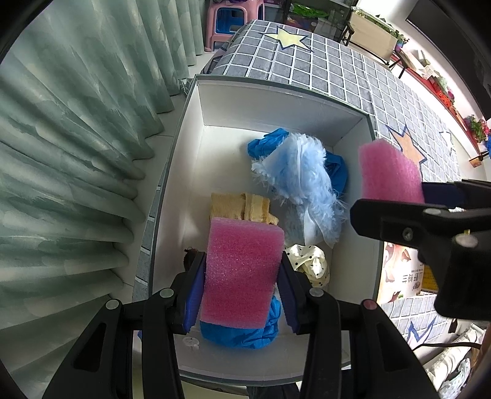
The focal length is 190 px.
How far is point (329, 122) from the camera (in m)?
0.199
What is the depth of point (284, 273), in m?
0.091
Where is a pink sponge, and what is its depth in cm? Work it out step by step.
Location: (244, 249)
Edges: (206, 269), (276, 278)
Size in the image = sqrt((276 - 206)^2 + (278 - 269)^2) = 71 px
Actual size: about 4.0 cm
Distance = focal length * actual size / size in the image = 190 * 4.0 / 71 = 10.7 cm
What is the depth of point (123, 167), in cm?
63.2
